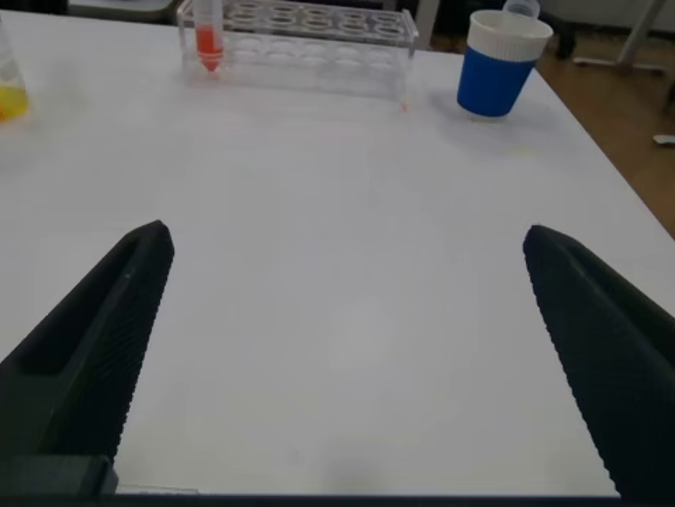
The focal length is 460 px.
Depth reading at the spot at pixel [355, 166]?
About 16.1 inches
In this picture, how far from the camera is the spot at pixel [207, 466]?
About 8.4 inches
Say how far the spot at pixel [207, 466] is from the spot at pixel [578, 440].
About 7.7 inches
